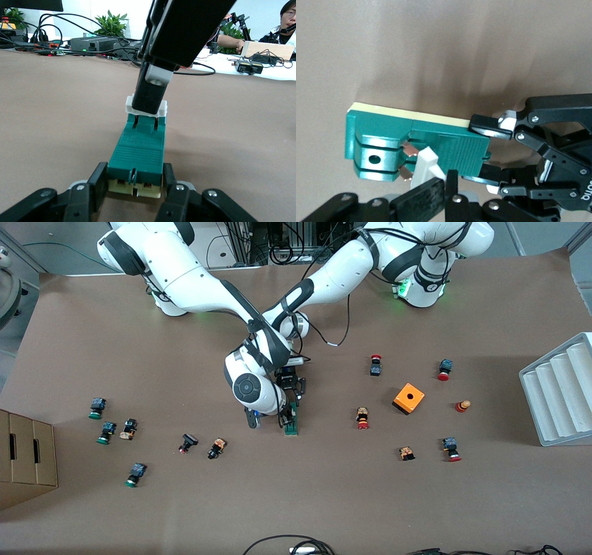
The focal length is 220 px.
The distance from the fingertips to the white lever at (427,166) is 3 cm.
